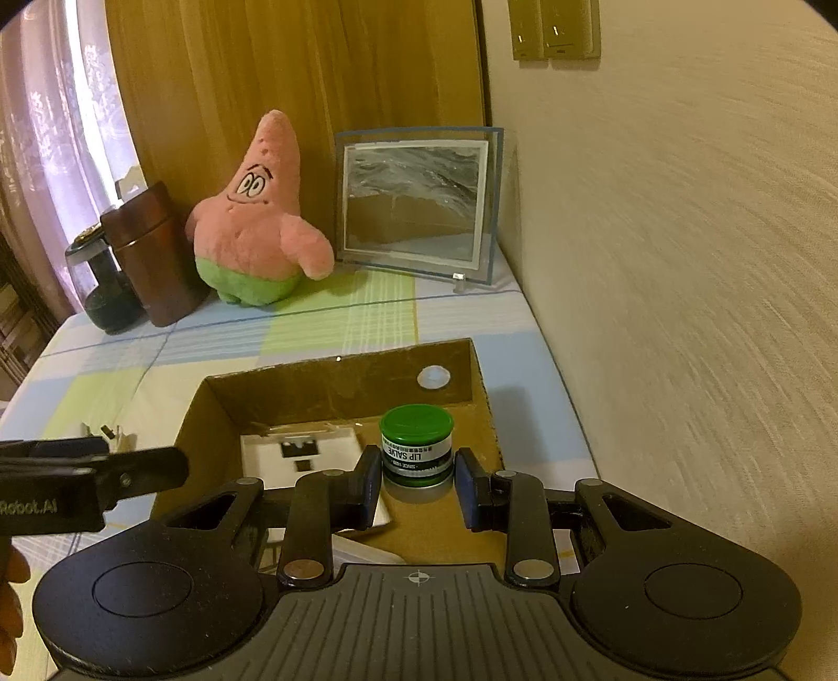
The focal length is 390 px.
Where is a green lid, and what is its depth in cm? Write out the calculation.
Position in the image: (408, 424)
Opposite edges: (379, 425), (453, 425)
Apparent size = 453 - 379 = 74 px
Physical size ≈ 2.7 cm
Distance from the camera = focal length · physical size / apparent size = 390 · 2.7 / 74 = 14.2 cm
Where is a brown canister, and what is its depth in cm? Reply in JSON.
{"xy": [146, 237], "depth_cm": 41.6}
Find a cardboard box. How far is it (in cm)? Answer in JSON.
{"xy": [350, 388], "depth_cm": 30.0}
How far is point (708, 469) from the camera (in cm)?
12.9
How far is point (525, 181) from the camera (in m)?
0.359
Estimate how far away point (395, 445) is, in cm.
13.3
